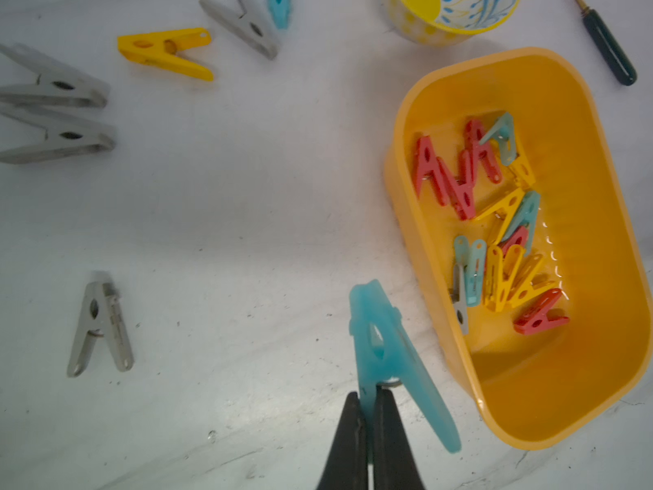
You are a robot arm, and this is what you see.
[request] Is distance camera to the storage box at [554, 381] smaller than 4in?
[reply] no
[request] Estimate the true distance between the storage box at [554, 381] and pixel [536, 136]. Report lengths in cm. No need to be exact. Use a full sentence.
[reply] The real-world distance between the storage box at [554, 381] and pixel [536, 136] is approximately 20cm.
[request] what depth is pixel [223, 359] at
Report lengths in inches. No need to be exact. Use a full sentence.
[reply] Looking through the camera, pixel [223, 359] is about 8in away.
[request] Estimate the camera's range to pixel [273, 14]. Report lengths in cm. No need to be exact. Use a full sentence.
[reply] The depth of pixel [273, 14] is 21cm.
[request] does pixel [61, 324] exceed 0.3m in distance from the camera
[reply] no
